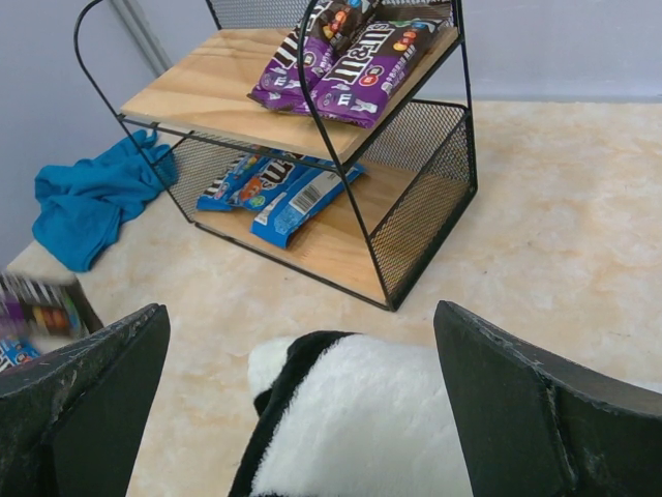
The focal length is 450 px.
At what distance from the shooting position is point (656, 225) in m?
0.366

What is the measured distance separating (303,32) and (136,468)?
35.7 centimetres

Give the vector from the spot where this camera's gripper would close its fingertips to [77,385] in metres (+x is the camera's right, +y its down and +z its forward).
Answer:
(-0.041, 0.006, -0.062)

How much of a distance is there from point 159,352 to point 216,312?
321 millimetres

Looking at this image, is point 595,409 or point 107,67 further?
point 107,67

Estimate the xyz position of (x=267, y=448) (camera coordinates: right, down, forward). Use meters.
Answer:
(-0.027, 0.084, 0.185)

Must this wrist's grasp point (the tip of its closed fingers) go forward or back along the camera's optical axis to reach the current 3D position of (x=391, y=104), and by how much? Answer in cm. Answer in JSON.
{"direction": "forward", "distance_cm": 14.4}

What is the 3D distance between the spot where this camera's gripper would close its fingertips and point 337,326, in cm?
25.0

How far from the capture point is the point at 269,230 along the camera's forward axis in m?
0.460

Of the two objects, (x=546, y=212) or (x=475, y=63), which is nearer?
(x=546, y=212)

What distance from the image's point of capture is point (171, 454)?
0.361m

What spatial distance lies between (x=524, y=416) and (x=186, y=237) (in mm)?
504

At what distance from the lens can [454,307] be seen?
0.451ft

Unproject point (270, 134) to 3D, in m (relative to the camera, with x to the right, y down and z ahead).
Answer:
(-0.043, -0.080, 0.312)

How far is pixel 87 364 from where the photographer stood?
91mm

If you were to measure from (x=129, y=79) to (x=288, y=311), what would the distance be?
0.610m

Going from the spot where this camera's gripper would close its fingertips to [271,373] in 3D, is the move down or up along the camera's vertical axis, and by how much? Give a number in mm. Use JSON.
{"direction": "down", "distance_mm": 78}

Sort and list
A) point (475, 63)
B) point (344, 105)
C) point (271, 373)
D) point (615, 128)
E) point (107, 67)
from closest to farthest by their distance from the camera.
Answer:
point (344, 105), point (271, 373), point (615, 128), point (475, 63), point (107, 67)

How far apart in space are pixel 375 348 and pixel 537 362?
12.7 centimetres

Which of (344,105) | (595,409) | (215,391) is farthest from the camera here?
(215,391)

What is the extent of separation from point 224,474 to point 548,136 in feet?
1.442

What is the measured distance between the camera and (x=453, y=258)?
404 millimetres

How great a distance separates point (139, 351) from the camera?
0.389 feet

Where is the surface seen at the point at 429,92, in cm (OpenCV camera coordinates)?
(12.7, -20.1, 58.1)

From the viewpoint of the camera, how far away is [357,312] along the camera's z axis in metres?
0.397

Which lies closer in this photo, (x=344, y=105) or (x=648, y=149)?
(x=344, y=105)

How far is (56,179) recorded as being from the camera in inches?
23.25
